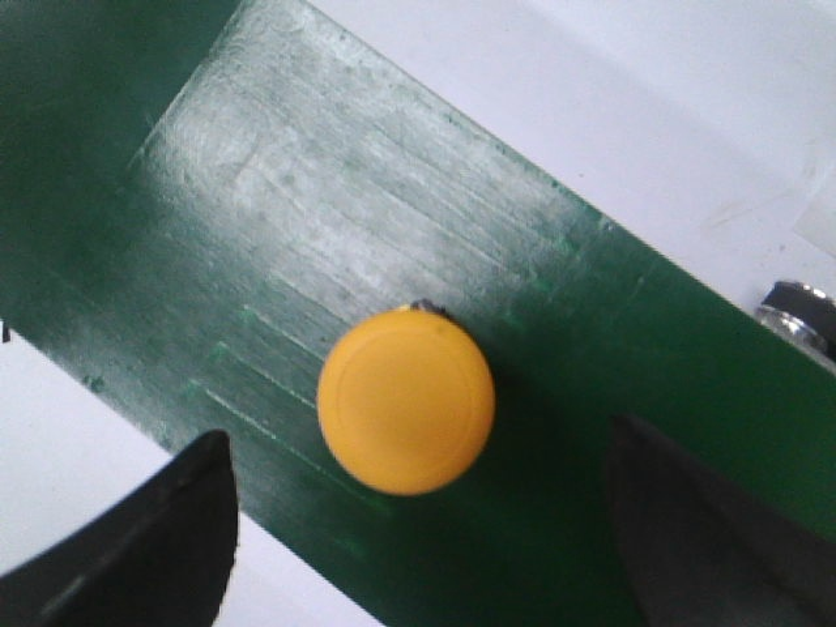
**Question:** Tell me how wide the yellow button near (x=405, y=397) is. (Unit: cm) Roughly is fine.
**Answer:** Approximately 4 centimetres

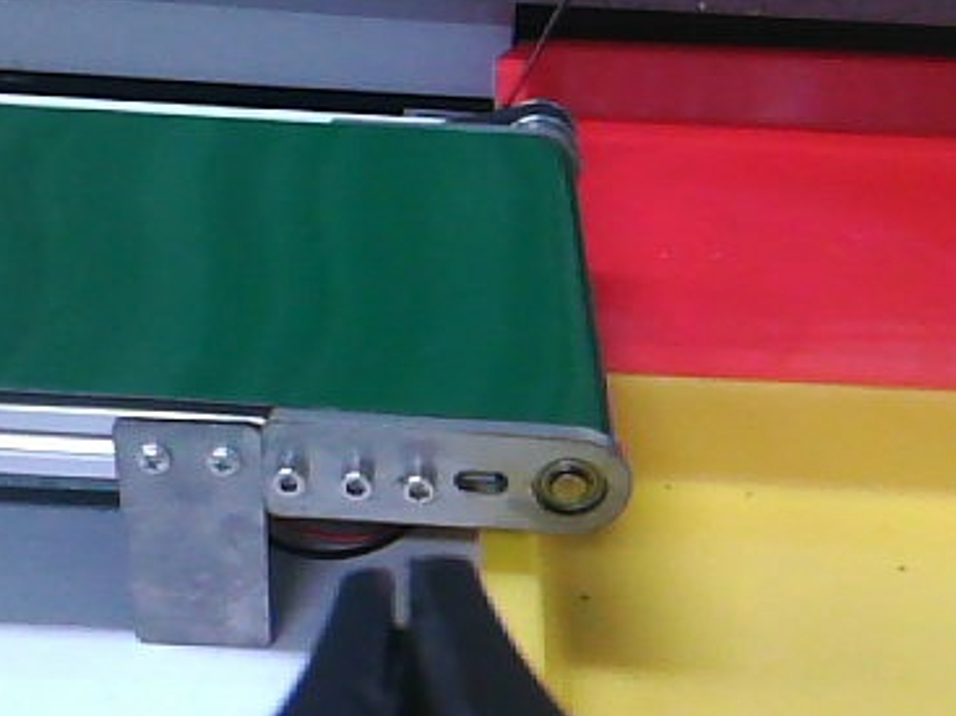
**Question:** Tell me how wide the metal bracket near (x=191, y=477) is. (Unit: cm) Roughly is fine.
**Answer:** Approximately 3 centimetres

